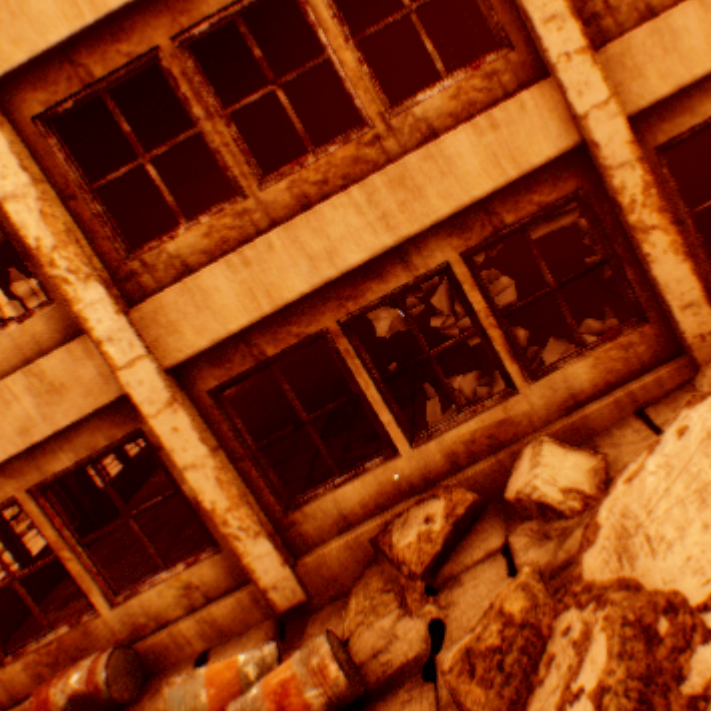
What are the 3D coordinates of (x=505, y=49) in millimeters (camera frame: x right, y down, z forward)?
(1422, -2893, 5636)

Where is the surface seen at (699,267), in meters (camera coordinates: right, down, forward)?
(3.46, -0.89, 5.97)

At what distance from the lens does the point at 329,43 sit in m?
5.73

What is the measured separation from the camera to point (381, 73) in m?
12.7

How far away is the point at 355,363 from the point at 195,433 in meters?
1.70

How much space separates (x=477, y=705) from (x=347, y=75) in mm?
5094

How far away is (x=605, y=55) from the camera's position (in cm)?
540

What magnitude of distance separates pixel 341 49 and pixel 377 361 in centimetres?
794

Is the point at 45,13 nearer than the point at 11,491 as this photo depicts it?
Yes

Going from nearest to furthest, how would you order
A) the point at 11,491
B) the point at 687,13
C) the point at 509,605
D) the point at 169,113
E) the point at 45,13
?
the point at 509,605
the point at 687,13
the point at 45,13
the point at 11,491
the point at 169,113

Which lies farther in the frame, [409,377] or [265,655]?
[409,377]

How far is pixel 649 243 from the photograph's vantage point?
5.76m

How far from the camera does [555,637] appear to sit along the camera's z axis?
12.9 ft

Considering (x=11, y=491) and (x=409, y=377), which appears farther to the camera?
(x=409, y=377)

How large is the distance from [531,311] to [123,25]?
7.14 metres

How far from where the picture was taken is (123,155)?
1168 centimetres

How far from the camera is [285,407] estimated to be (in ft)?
45.4

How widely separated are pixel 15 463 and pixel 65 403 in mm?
923

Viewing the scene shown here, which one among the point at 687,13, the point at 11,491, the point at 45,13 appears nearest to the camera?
the point at 687,13

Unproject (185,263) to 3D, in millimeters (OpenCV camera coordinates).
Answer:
(-1600, -929, 6403)

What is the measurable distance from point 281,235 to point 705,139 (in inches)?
428

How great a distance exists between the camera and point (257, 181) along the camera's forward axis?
243 inches

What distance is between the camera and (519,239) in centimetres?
1336
